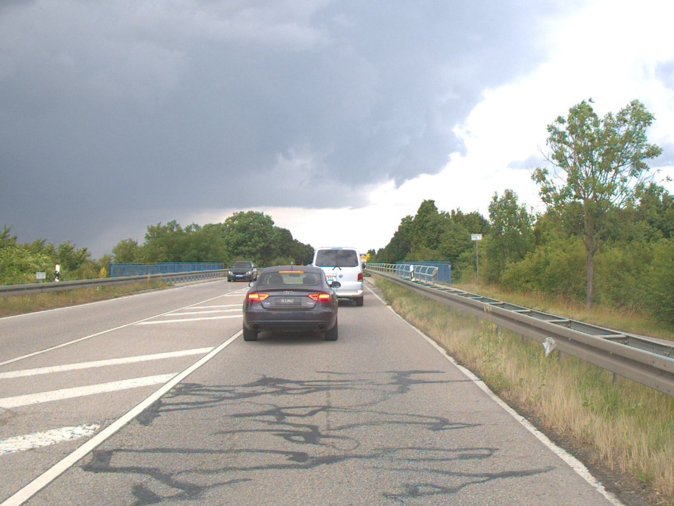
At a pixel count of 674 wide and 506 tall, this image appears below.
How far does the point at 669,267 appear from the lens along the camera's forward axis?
16067 millimetres

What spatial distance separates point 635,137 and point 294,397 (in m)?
16.8

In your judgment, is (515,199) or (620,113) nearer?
(620,113)

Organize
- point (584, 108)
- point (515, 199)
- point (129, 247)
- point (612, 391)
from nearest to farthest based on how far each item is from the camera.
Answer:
1. point (612, 391)
2. point (584, 108)
3. point (515, 199)
4. point (129, 247)

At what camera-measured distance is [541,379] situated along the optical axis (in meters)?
8.25

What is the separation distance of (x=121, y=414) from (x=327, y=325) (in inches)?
259

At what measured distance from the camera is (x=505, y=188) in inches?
1485

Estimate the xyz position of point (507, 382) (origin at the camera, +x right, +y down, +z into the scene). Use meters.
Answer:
(2.00, 1.46, 8.82)

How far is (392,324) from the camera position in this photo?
1853 centimetres

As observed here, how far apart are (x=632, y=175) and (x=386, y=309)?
8920 millimetres

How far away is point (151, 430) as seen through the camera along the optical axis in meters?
6.97

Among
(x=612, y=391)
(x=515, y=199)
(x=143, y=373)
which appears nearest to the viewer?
(x=612, y=391)

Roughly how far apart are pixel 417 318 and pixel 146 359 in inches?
330

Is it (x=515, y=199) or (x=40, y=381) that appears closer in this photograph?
(x=40, y=381)

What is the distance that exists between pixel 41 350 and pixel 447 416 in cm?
830

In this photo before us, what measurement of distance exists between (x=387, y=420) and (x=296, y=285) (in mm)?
6576

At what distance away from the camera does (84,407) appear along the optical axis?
26.4 ft

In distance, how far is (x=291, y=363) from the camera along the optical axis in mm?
11450

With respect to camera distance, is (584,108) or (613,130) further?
(584,108)

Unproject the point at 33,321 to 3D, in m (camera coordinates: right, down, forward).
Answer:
(-7.67, 1.65, 19.31)

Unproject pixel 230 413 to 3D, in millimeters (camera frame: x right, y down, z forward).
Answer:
(-1093, 1566, 7749)

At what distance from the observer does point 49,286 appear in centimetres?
2558

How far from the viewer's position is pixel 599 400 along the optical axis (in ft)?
23.1
